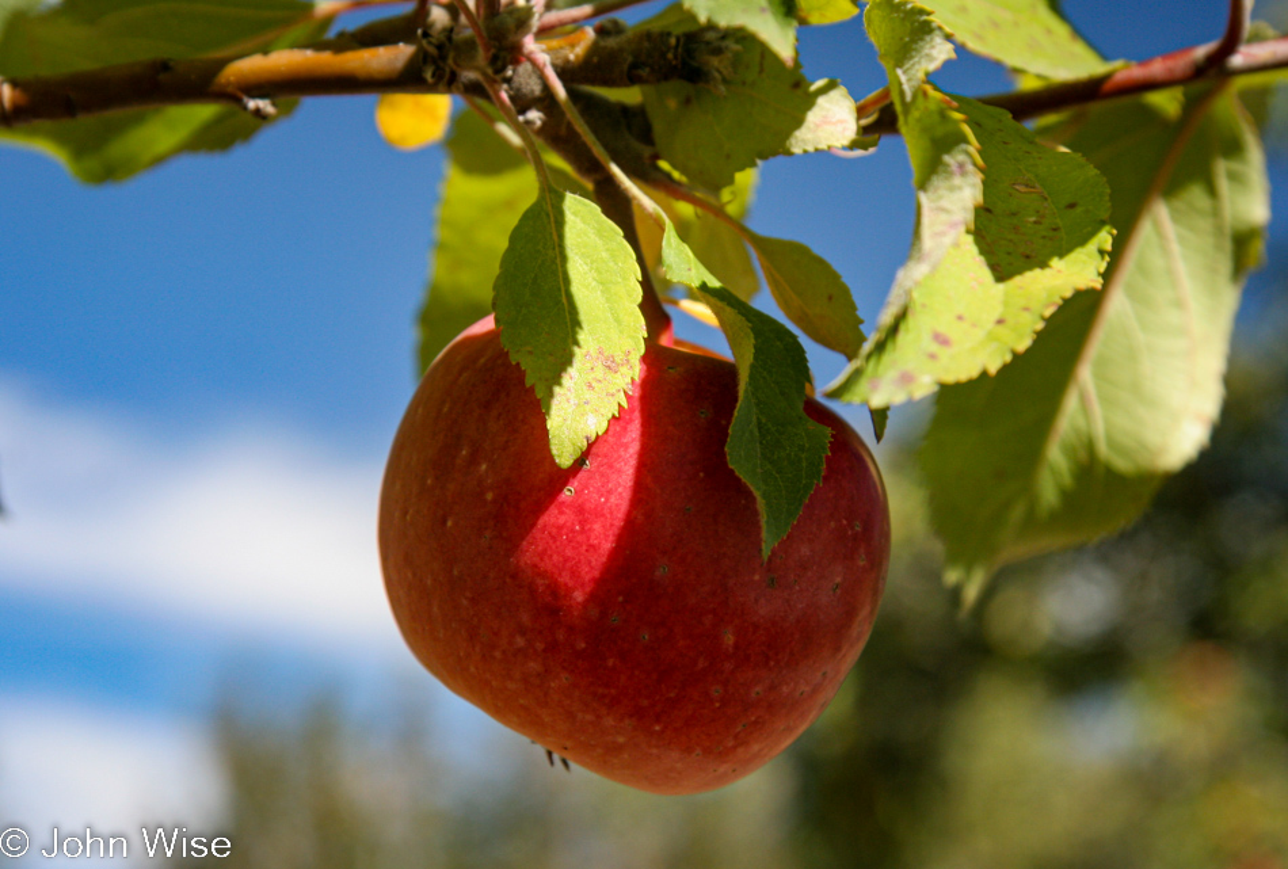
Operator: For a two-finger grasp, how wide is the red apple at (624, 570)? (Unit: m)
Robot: 0.06 metres
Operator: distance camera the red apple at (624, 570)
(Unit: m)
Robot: 0.17 metres
